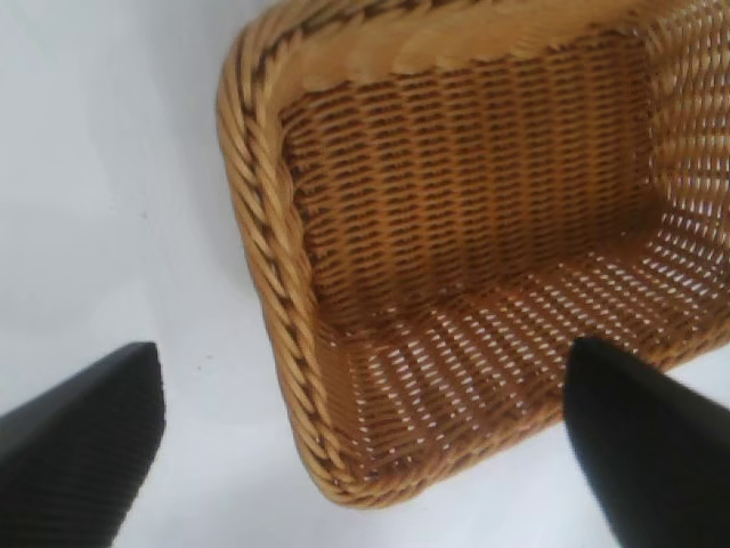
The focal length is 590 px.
camera to the surface at (212, 62) distance pls
Answer in centimetres.

25.5 centimetres

Find the distance between the surface at (544, 478) and the camera. Answer in centimetres.

41.5 centimetres

The surface at (212, 62) and the surface at (544, 478): distance? Answer in centimetres.

34.6 centimetres

Need depth of the surface at (391, 448) from the camera. Answer in centimetres.

24.3 centimetres

